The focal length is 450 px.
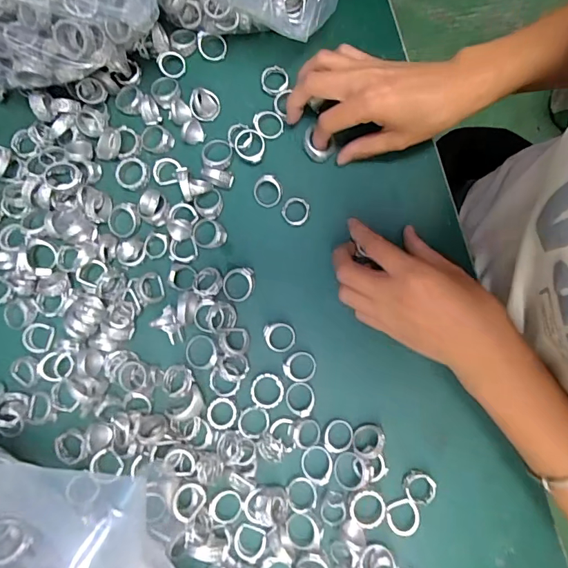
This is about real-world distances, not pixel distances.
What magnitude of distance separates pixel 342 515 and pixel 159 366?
177mm

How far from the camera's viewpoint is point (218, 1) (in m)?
0.353

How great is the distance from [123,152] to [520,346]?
34.4 cm

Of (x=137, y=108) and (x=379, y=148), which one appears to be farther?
(x=137, y=108)

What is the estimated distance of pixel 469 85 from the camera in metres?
0.299

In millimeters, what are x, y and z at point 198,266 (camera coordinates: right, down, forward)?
(-69, -18, 373)

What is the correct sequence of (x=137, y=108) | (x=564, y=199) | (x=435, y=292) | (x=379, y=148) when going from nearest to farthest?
(x=564, y=199), (x=435, y=292), (x=379, y=148), (x=137, y=108)

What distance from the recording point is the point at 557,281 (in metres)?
0.236

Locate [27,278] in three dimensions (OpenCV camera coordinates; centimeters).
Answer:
(-20.3, -0.9, 37.3)

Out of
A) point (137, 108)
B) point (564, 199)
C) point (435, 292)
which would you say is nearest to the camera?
point (564, 199)

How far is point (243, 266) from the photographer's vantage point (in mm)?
376

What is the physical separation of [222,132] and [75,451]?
27.9 centimetres

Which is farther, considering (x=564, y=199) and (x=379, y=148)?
(x=379, y=148)

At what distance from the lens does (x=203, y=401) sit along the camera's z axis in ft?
1.183

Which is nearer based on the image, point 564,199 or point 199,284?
point 564,199

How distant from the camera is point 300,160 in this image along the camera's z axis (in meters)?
0.366

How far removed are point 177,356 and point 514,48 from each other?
35.1 centimetres

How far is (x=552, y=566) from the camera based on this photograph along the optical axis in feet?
1.148

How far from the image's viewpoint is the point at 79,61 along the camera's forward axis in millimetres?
324

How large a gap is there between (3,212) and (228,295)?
20.4 centimetres

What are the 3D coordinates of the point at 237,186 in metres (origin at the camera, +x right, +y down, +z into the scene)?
(-0.038, -0.085, 0.371)

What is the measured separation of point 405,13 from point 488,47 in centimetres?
104.0

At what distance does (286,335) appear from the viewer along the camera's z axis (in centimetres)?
36.5
